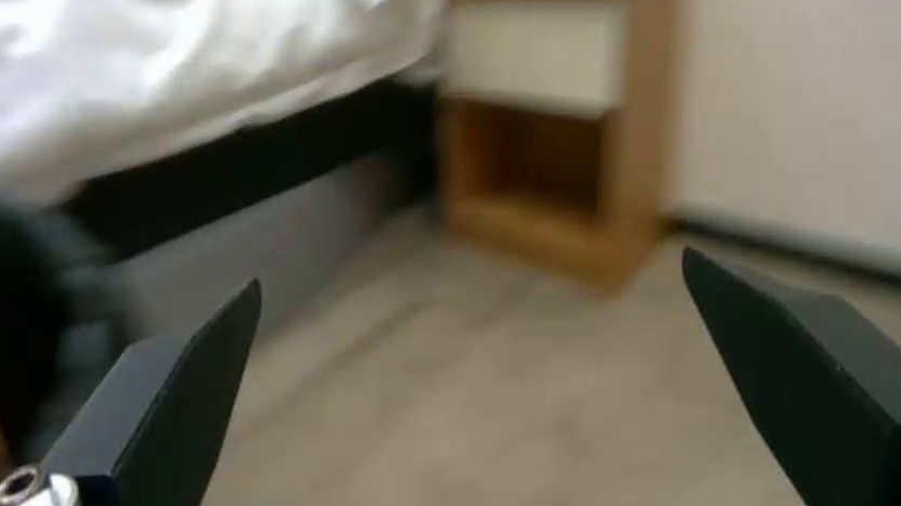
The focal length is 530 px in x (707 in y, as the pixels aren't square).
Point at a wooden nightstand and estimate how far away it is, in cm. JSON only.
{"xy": [559, 71], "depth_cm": 95.1}
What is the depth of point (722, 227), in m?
1.147
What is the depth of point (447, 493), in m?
0.670
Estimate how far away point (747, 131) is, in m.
1.075
